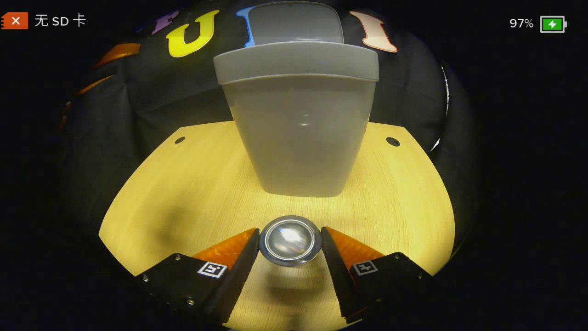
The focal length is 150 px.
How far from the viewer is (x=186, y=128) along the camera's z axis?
60.0 cm

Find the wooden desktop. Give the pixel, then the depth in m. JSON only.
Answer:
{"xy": [183, 192], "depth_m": 0.293}

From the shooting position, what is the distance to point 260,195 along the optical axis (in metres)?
0.286

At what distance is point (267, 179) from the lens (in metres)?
0.252

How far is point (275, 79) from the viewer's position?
122 millimetres

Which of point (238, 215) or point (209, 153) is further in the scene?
point (209, 153)

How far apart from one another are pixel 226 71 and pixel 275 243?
0.675 feet

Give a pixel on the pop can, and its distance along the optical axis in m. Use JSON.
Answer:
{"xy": [289, 241], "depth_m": 0.121}

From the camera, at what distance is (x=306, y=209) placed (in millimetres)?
257

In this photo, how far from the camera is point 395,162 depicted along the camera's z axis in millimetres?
334

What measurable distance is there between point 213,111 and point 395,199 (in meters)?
0.748

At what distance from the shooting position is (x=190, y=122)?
586 mm

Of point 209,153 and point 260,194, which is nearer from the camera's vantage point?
point 260,194

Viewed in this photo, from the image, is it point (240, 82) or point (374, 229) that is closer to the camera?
point (240, 82)

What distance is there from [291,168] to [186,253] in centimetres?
27.8

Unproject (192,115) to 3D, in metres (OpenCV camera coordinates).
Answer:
(-0.494, -0.303, 0.554)

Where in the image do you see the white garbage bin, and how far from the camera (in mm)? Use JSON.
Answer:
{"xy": [298, 133], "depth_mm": 174}

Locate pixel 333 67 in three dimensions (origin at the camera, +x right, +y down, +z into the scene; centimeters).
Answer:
(4.0, -11.3, 10.6)

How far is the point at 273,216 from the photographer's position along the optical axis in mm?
248

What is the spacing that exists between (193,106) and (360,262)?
0.797 metres
